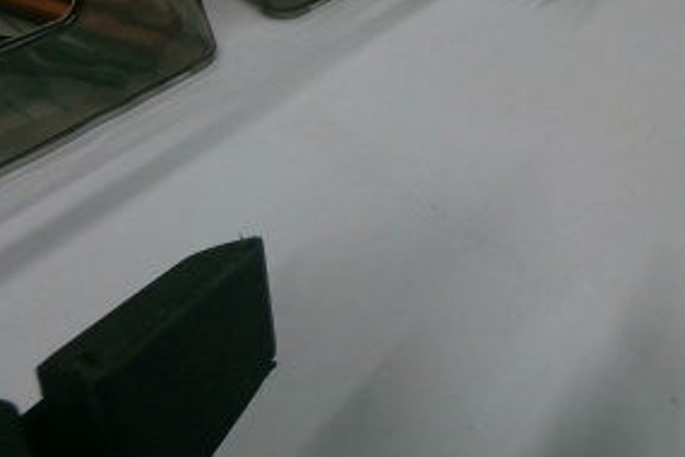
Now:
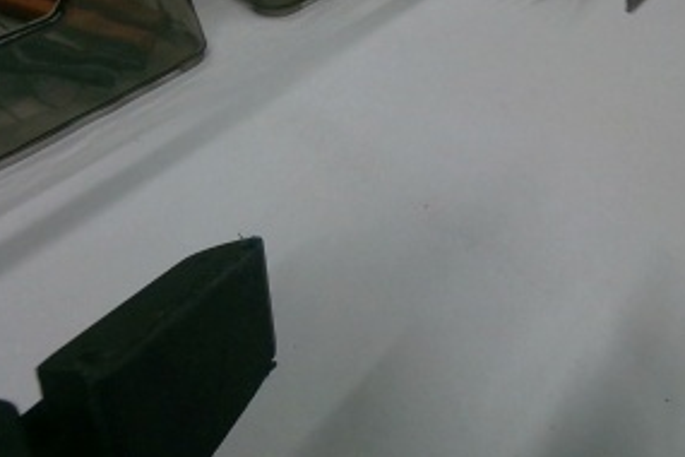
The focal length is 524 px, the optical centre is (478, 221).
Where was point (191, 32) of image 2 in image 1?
[201, 34]
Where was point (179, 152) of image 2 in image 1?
[188, 153]
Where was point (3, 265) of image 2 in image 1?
[17, 264]
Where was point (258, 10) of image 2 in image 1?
[267, 13]
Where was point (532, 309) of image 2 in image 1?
[537, 309]
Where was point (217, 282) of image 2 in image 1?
on the gripper
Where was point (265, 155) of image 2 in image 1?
[273, 155]
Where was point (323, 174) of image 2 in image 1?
[330, 175]
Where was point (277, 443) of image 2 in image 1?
[285, 440]
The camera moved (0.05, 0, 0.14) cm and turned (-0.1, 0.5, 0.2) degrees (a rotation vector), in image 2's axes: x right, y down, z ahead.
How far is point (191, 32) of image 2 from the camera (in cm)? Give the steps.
In image 1: (201, 34)
Lens distortion: small
With the camera's turn undone = (201, 34) rotated by (0.1, -0.5, -0.2) degrees = (194, 33)
Parallax in x = 194 - 191 = 3 px, too small to triangulate
Depth ≈ 17.0 cm
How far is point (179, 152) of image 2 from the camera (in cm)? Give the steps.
In image 1: (188, 153)
Lens distortion: small
With the camera's turn undone = (188, 153) rotated by (0.1, -0.5, -0.2) degrees = (182, 153)
Parallax in x = 182 - 179 = 3 px, too small to triangulate
Depth ≈ 15.5 cm
